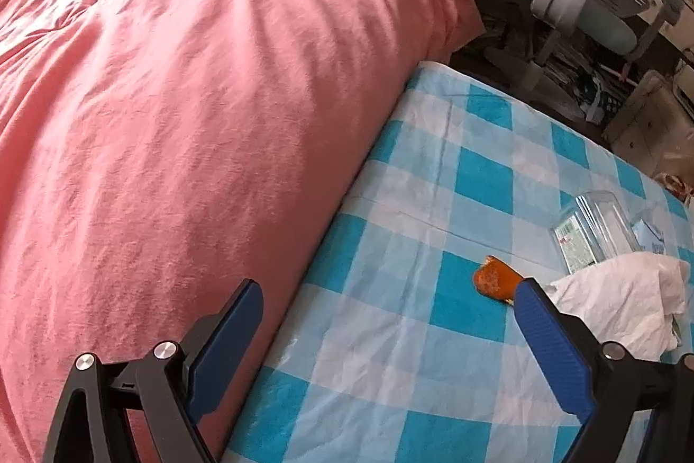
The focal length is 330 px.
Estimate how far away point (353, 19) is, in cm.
29.5
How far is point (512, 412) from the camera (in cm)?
16.4
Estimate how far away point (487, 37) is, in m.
1.224
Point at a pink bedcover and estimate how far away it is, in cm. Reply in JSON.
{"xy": [177, 102], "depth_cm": 17.8}
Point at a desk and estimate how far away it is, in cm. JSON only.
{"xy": [416, 377], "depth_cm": 16.8}
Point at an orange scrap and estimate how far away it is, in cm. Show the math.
Location: (494, 280)
Edge pixels: (488, 297), (506, 263)
Size in pixels = √((506 − 488)² + (297 − 263)²) = 38 px
Actual size ≈ 2.6 cm
Distance = focal length × actual size / size in pixels = 330 × 2.6 / 38 = 22.6 cm
